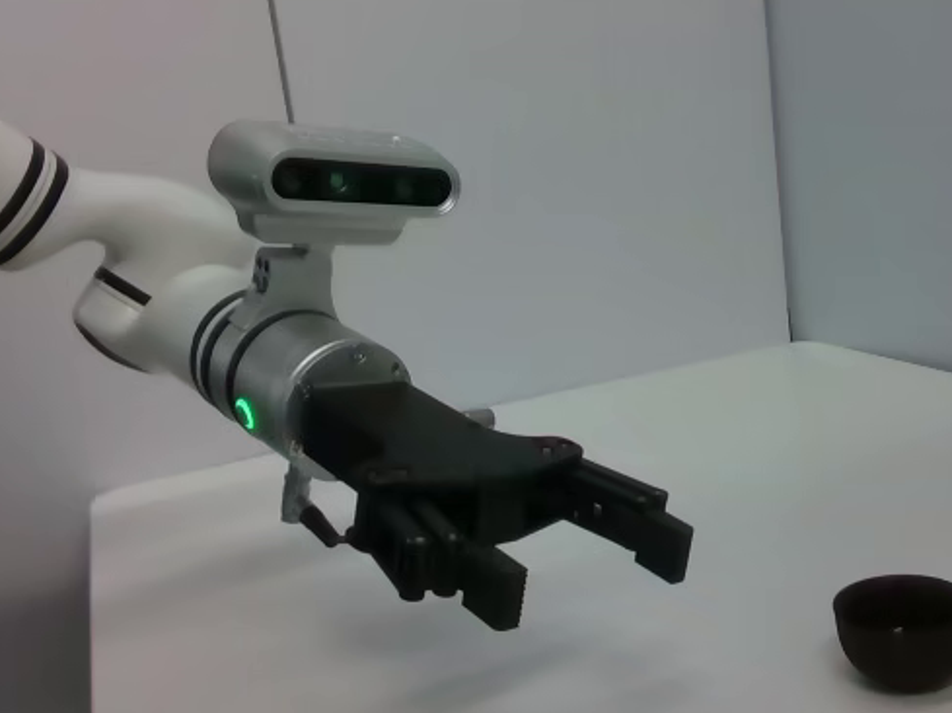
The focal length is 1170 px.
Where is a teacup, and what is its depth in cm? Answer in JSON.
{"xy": [906, 630], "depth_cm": 46.0}
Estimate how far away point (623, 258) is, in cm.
98.4
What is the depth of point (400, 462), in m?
0.410
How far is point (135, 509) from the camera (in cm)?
77.7
